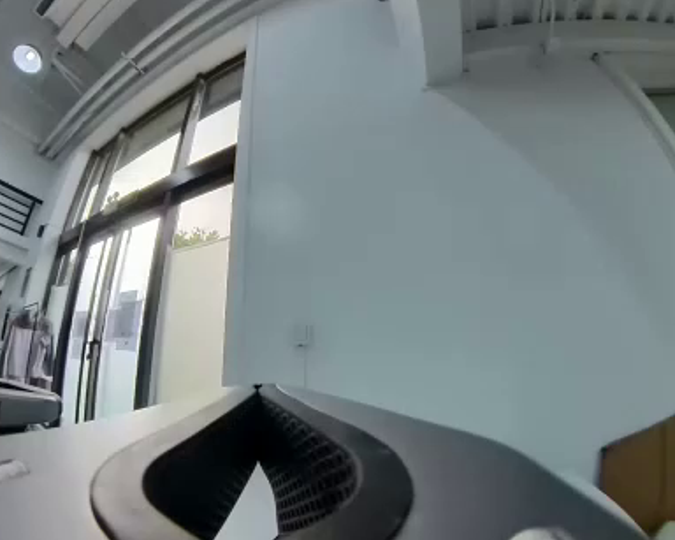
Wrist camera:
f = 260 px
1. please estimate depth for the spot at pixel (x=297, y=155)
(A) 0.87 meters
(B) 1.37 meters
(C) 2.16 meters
(B) 1.37 meters
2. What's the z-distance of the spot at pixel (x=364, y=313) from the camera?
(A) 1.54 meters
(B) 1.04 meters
(B) 1.04 meters
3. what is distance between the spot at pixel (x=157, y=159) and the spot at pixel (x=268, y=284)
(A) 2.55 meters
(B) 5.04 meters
(A) 2.55 meters
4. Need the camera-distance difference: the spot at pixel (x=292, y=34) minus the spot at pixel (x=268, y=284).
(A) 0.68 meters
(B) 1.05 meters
(A) 0.68 meters
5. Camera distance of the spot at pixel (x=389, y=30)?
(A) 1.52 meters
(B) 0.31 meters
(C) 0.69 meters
(A) 1.52 meters
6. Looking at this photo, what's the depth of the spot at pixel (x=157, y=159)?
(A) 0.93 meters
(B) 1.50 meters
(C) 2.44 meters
(C) 2.44 meters
